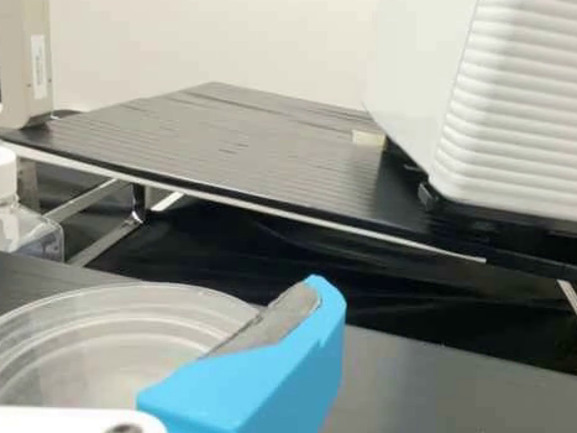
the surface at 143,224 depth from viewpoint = 81.7 cm
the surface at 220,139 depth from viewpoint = 60.7 cm
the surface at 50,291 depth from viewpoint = 27.1 cm
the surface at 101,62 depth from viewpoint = 115.7 cm
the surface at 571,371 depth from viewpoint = 59.0 cm
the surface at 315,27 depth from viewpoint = 105.5 cm
